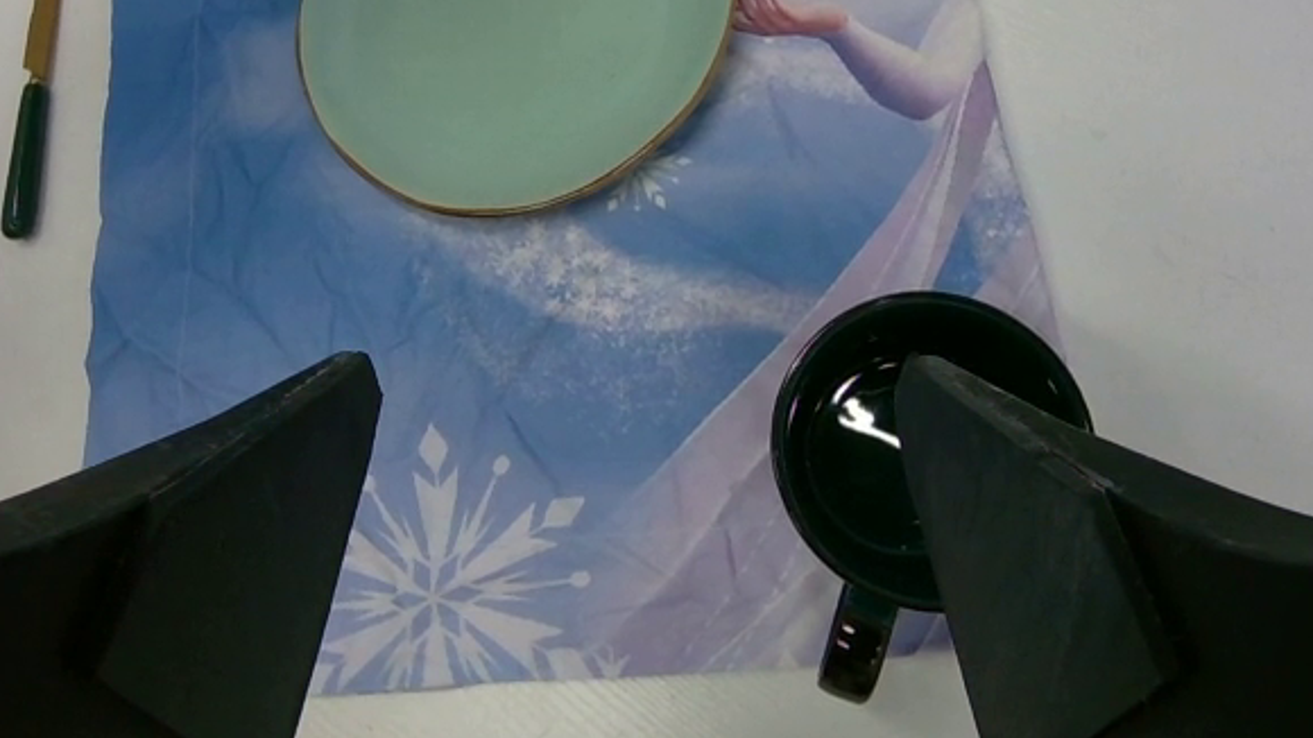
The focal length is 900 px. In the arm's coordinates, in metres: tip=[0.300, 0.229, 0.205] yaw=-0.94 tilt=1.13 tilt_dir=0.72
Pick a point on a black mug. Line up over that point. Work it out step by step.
Black mug: at (845, 456)
Going straight down, the gripper lands at: (739, 438)
Gap right in the image ≈ 0.039 m
Gap up in the image ≈ -0.008 m
Image right, in the arm's axes = (cos(yaw), sin(yaw)) = (cos(-0.94), sin(-0.94)) = (0.590, -0.808)
Image up, in the arm's axes = (-sin(yaw), cos(yaw)) = (0.808, 0.590)
Move = gap right × image right + gap up × image up = 0.039 × (0.590, -0.808) + (-0.008) × (0.808, 0.590) = (0.017, -0.036) m
Goal = tip + move = (0.300, 0.229) + (0.017, -0.036) = (0.317, 0.193) m
Distance to move = √(0.017² + (-0.036)²) = 0.040 m
Lined up to begin with (within 0.02 m)? 0.040 ≥ 0.02, so no
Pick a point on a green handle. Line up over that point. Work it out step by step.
Green handle: at (26, 159)
Going straight down, the gripper lands at: (739, 438)
Gap right in the image ≈ -0.346 m
Gap up in the image ≈ 0.139 m
Image right, in the arm's axes = (cos(yaw), sin(yaw)) = (cos(-0.94), sin(-0.94)) = (0.590, -0.808)
Image up, in the arm's axes = (-sin(yaw), cos(yaw)) = (0.808, 0.590)
Move = gap right × image right + gap up × image up = -0.346 × (0.590, -0.808) + 0.139 × (0.808, 0.590) = (-0.092, 0.362) m
Goal = tip + move = (0.300, 0.229) + (-0.092, 0.362) = (0.208, 0.591) m
Distance to move = √((-0.092)² + 0.362²) = 0.374 m
Lined up to begin with (within 0.02 m)? 0.374 ≥ 0.02, so no
